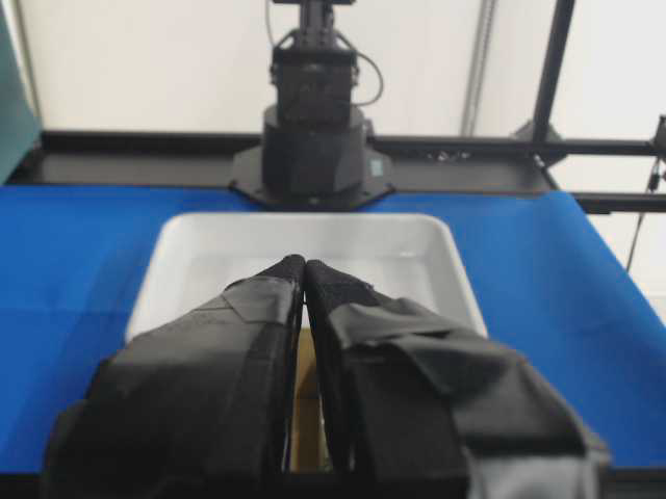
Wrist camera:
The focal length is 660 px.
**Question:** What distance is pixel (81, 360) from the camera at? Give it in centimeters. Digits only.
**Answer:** 53.8

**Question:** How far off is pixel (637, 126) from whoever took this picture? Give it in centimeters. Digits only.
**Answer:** 143.0

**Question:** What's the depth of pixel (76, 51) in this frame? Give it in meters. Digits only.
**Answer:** 1.229

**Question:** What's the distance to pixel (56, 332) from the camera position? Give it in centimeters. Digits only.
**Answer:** 56.6

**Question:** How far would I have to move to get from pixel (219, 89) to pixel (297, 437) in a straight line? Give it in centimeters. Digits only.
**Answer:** 99.6

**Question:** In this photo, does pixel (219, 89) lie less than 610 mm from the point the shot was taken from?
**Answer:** No

